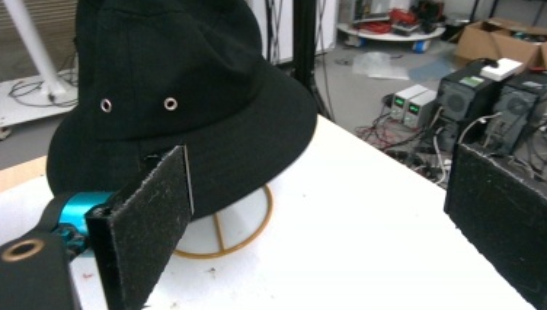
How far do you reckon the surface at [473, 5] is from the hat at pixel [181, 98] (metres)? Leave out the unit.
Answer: 3.34
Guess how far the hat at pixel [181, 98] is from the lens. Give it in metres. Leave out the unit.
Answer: 0.22
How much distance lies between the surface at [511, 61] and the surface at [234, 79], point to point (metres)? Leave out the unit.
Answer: 1.71
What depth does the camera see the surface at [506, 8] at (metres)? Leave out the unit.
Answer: 2.61
